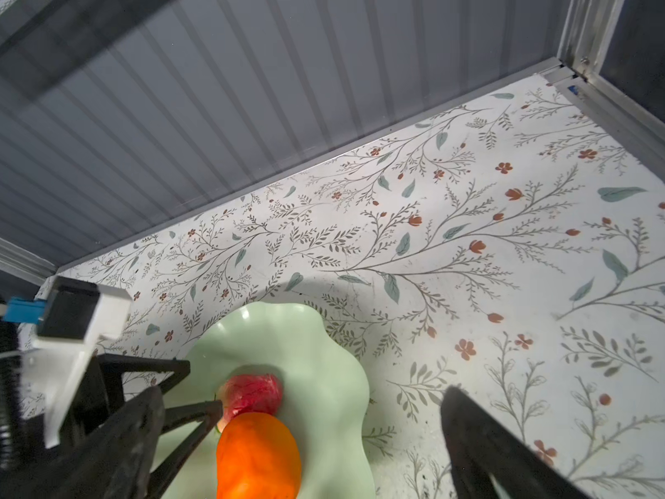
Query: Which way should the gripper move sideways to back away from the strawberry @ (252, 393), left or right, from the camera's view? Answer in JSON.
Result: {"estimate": "right"}
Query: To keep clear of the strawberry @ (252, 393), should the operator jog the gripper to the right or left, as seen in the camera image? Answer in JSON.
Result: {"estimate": "right"}
